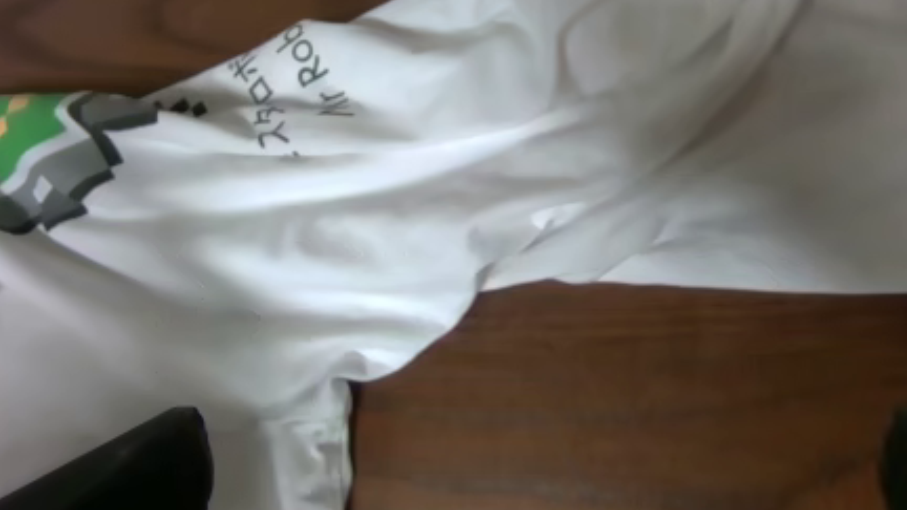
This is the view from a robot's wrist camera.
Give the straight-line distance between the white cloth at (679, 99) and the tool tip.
217 mm.

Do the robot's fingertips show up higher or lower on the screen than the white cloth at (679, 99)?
Lower.

